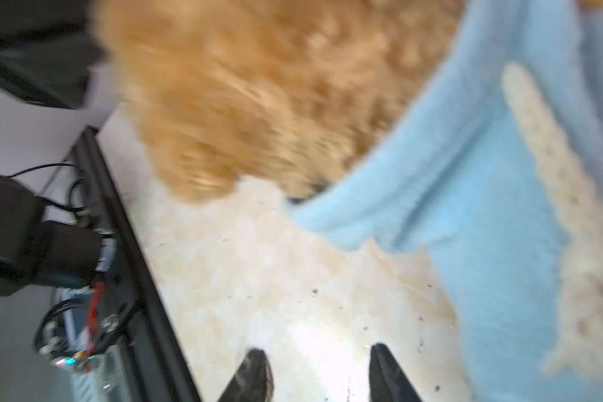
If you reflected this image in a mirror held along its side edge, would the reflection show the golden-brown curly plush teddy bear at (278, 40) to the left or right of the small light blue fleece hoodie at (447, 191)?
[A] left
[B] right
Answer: [B]
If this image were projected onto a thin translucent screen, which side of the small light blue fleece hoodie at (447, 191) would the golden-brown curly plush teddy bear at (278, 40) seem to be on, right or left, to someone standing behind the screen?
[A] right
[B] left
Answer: [A]
